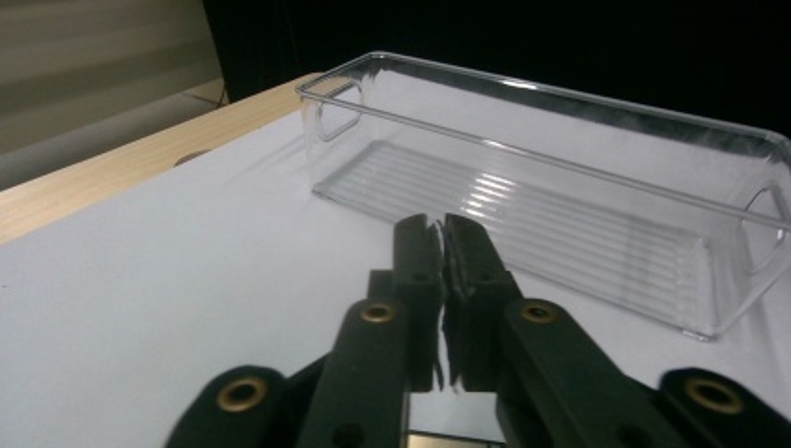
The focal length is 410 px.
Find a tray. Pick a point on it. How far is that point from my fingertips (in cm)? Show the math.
Where the fingertips would meet: pixel (430, 251), depth: about 11.4 cm
Tray: pixel (624, 195), depth: about 18.3 cm
Forward = object depth - fingertip depth = 18.3 - 11.4 = 6.9 cm
Right of the fingertips: about 9.4 cm
Down from the fingertips: about -2.1 cm
Straight-line distance = sqrt(forward^2 + right^2 + down^2) = sqrt(6.9^2 + 9.4^2 + (-2.1)^2) = 11.8 cm
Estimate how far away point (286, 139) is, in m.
0.337
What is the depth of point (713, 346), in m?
0.197
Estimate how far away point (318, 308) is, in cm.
20.3
